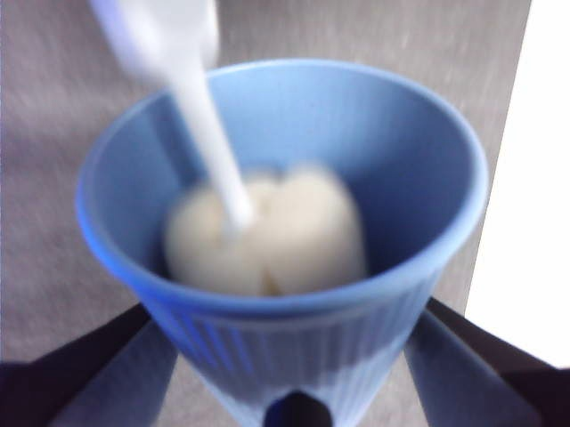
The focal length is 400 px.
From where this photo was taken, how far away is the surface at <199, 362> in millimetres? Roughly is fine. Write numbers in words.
eighty-two millimetres
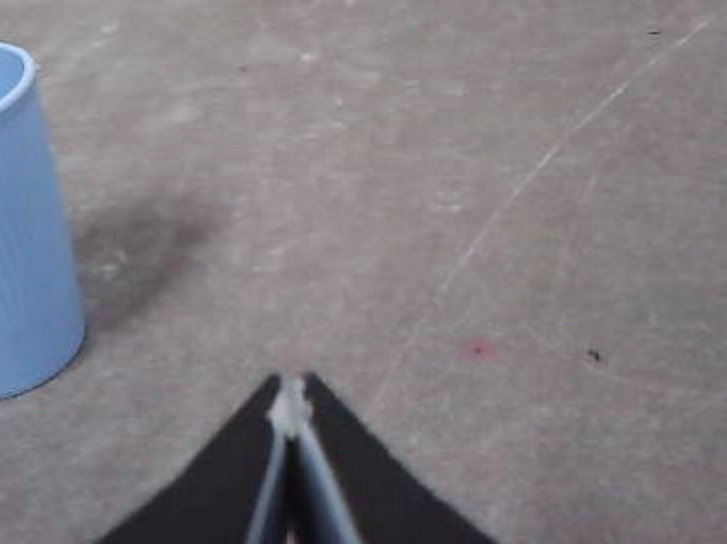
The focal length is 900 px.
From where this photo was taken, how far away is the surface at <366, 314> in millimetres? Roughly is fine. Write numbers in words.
three hundred twenty-six millimetres
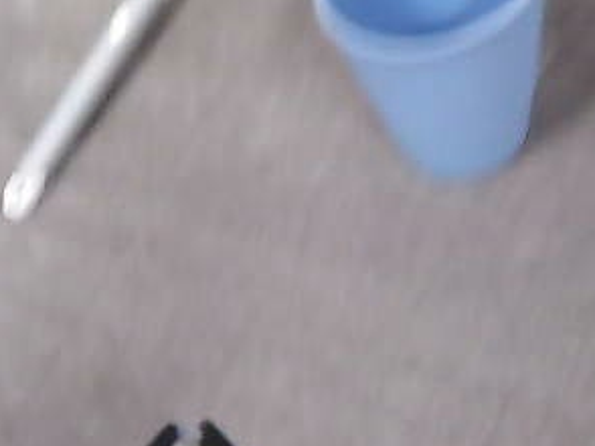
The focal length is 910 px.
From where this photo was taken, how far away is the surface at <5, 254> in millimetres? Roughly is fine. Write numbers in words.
four hundred sixty-eight millimetres
